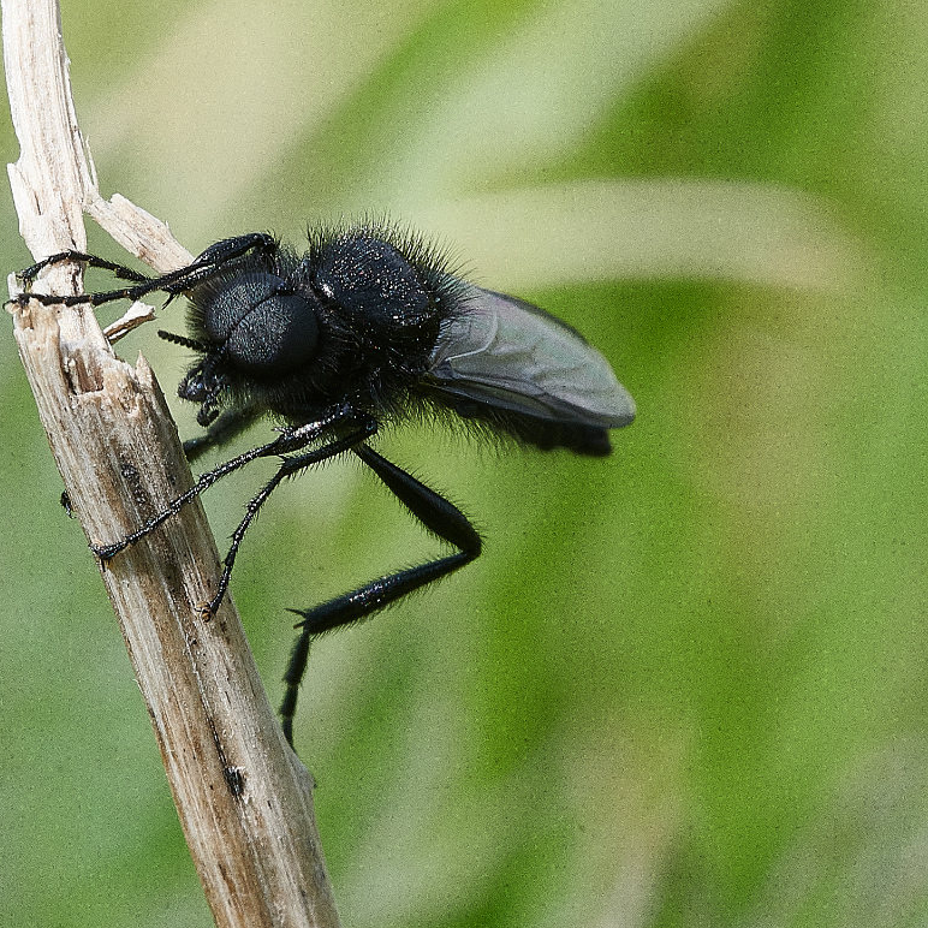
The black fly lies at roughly 0.043 m from the camera.
